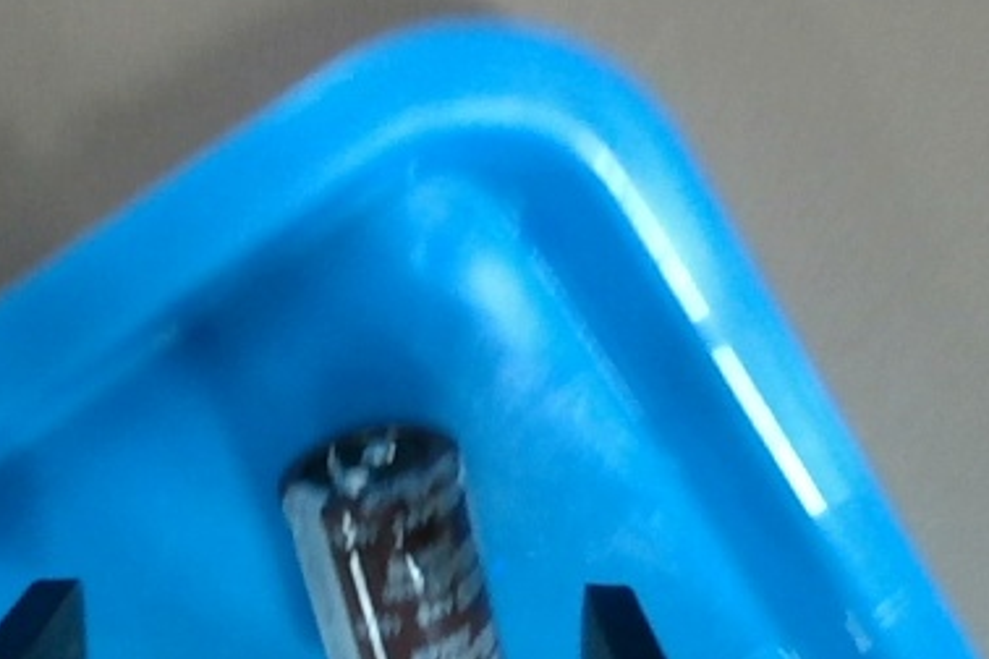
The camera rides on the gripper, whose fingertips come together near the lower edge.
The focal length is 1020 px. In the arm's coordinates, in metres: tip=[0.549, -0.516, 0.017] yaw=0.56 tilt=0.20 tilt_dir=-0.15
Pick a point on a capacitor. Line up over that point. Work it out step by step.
Capacitor: at (401, 589)
Where the gripper would land: (332, 653)
Error right in the image ~ 0.011 m
Error up in the image ~ 0.013 m
Image right, in the arm's axes = (cos(yaw), sin(yaw)) = (cos(0.56), sin(0.56)) = (0.847, 0.531)
Image up, in the arm's axes = (-sin(yaw), cos(yaw)) = (-0.531, 0.847)
Move = error right * image right + error up * image up = 0.011 * (0.847, 0.531) + 0.013 * (-0.531, 0.847) = (0.002, 0.017) m
New position = tip + move = (0.549, -0.516) + (0.002, 0.017) = (0.551, -0.499) m
Length of the move = sqrt(0.002**2 + 0.017**2) = 0.017 m
Lined up to begin with (within 0.02 m)? 0.017 < 0.02, so yes
